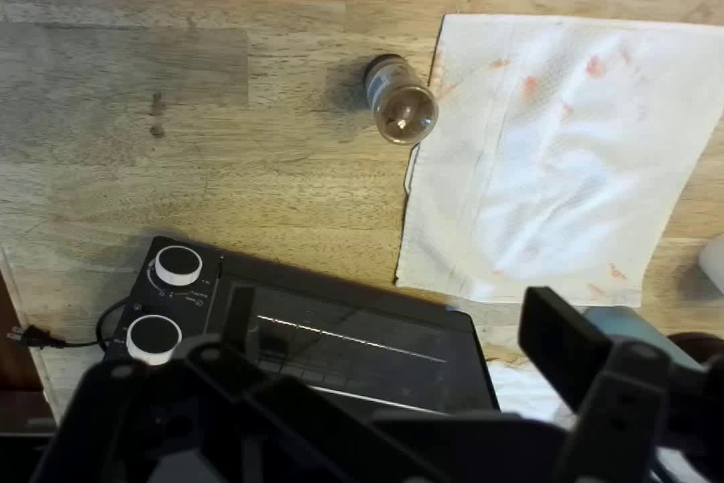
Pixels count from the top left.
Which half of the frame is the worse place to drop a tool that must not touch the towel at (552, 162), right or left?
right
Mirror this picture across its horizontal midline: is the towel at (552, 162) now right or left of centre?
right
